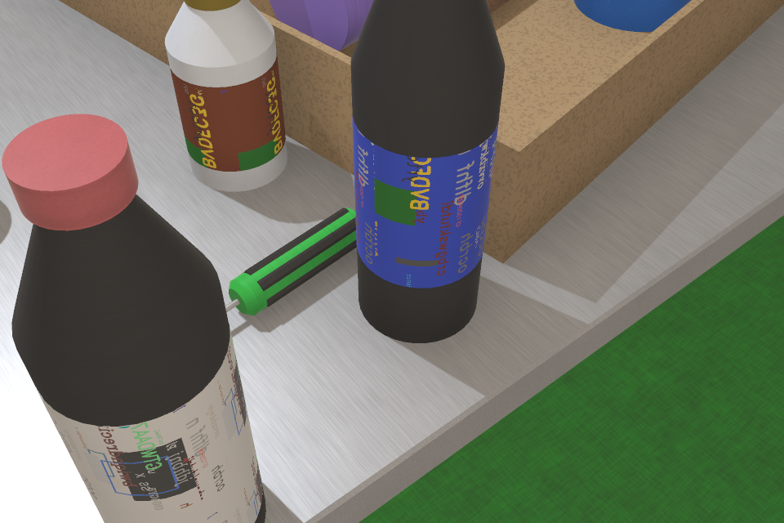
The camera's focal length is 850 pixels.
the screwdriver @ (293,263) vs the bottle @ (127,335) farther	the screwdriver
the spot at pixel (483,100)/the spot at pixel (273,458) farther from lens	the spot at pixel (273,458)
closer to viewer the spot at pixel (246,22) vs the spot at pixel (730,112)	the spot at pixel (246,22)
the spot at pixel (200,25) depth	422mm
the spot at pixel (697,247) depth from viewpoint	458mm
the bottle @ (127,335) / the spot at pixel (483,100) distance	160mm
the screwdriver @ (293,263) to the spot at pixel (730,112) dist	305mm
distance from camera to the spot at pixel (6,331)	415mm
